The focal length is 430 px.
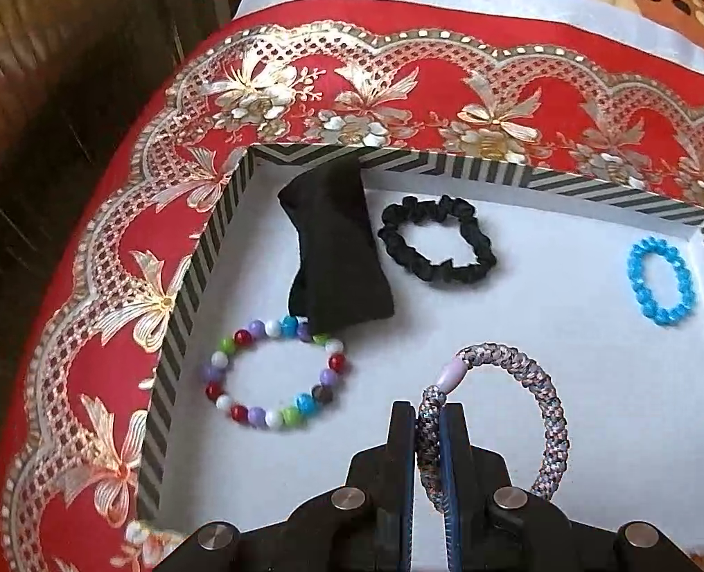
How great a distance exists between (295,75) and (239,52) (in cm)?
7.3

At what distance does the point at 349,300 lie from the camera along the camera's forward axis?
21.3 cm

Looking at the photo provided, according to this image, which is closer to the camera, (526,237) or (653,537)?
(653,537)

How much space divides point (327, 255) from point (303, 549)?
16.3cm

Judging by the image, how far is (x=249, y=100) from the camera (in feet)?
1.149

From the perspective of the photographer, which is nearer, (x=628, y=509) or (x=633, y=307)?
(x=628, y=509)

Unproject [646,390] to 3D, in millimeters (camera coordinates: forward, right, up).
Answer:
(198, 168, -59)

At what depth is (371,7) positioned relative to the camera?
0.353 m

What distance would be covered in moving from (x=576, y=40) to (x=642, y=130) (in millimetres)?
110

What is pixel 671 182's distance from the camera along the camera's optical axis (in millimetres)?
287

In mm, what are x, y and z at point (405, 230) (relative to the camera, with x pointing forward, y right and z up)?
(262, 33, 34)

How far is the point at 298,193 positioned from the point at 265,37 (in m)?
0.236

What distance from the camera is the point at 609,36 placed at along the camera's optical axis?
1.053 feet

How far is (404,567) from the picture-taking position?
6.5 centimetres

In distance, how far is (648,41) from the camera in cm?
31.6

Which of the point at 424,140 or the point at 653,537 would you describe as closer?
the point at 653,537

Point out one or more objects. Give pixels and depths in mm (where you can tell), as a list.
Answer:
- white tray (651, 417): 189 mm
- braided bracelet (551, 410)

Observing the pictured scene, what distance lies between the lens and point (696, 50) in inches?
12.08
